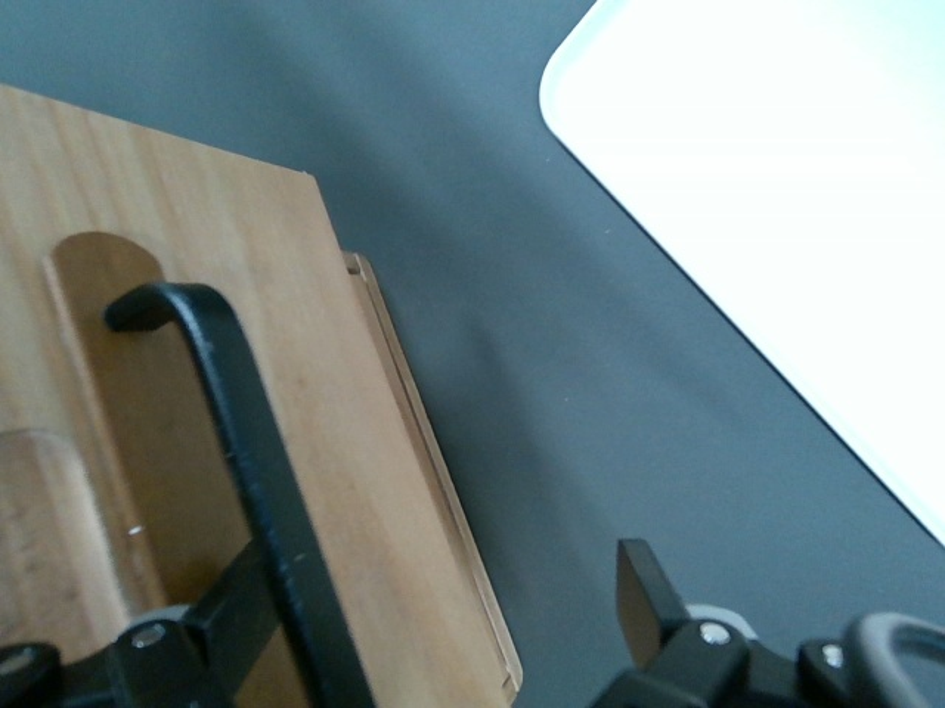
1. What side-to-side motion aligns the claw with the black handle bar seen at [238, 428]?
0.040 m to the left
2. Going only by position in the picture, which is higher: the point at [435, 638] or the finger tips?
the finger tips
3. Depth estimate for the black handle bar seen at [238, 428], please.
roughly 0.118 m
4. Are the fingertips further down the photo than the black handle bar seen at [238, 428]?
yes
